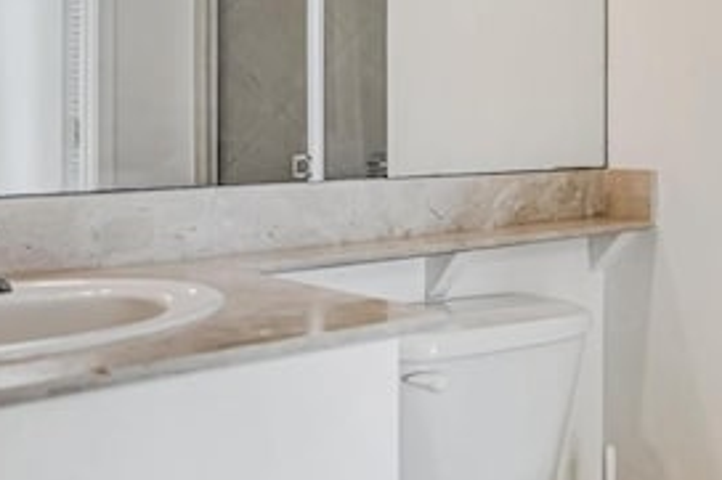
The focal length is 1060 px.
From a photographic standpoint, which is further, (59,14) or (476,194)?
(476,194)

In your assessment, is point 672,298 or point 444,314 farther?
point 672,298

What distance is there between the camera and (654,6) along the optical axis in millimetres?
2070

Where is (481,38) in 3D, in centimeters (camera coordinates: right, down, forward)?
(25, -41, 210)

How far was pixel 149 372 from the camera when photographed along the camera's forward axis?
100 centimetres

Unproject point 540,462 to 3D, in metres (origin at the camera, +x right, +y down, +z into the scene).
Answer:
(0.30, 0.37, 1.81)

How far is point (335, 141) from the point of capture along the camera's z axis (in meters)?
1.90

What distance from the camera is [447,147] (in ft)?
6.71

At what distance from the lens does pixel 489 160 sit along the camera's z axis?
2.10m

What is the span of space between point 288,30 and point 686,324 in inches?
38.1

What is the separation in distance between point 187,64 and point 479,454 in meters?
0.78

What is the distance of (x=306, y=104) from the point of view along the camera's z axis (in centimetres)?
186

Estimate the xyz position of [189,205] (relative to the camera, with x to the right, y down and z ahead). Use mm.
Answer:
(-266, -58, 1693)

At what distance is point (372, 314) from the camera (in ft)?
3.93

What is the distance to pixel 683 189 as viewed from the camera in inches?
81.2

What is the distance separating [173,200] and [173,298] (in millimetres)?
390

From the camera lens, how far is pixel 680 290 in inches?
82.0

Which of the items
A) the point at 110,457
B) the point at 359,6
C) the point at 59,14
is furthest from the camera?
the point at 359,6

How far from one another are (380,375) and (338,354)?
0.07 meters

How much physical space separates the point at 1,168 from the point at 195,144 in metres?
0.31

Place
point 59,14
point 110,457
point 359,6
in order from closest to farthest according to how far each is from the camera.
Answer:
point 110,457, point 59,14, point 359,6

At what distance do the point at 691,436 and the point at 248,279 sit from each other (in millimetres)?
1074

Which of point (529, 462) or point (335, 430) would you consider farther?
point (529, 462)
